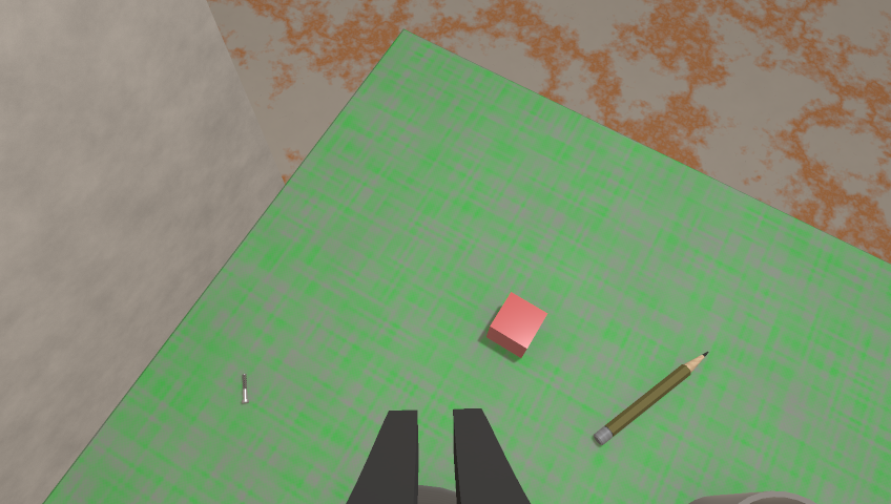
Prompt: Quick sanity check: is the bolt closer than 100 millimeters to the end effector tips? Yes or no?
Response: no

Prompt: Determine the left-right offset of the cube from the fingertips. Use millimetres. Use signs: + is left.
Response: -57

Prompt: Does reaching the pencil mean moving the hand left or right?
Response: right

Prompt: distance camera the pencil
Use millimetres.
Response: 443

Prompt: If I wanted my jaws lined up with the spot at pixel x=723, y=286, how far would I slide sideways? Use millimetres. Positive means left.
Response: -217

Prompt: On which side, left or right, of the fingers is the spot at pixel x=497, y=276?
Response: right

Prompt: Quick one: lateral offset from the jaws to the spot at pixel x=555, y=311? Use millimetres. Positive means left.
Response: -90

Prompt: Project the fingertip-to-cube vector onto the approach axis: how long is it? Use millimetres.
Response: 262

